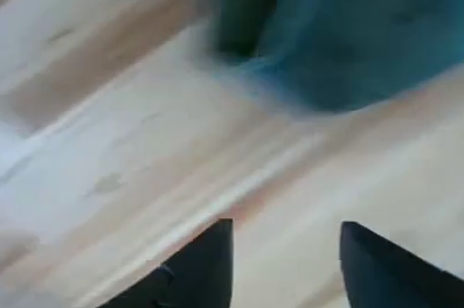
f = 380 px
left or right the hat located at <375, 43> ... right
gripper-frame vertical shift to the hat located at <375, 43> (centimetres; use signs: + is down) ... -5.3
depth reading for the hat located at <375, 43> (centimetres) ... 18.4
